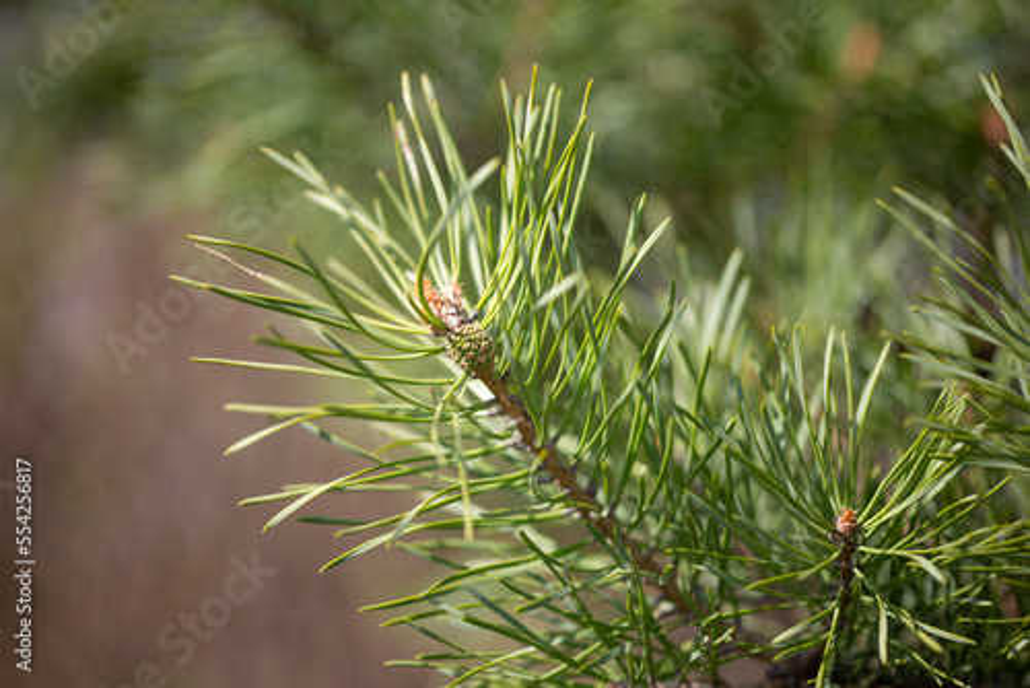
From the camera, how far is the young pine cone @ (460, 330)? 189 mm.
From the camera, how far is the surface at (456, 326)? 191 mm.
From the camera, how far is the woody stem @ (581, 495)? 202 mm.
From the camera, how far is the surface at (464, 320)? 193 mm.
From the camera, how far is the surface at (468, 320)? 194 mm.
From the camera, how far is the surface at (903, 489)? 188 mm.
